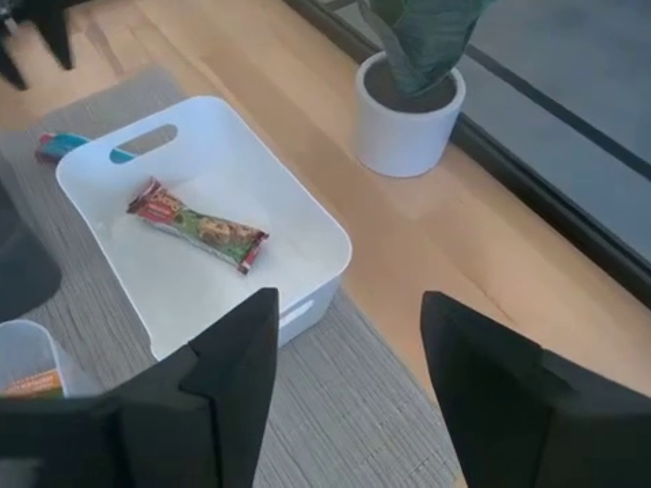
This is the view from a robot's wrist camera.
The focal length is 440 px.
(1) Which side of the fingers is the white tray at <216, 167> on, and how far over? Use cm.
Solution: 9.5cm to the left or so.
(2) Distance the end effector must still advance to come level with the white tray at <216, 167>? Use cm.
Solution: Approximately 29.6cm.
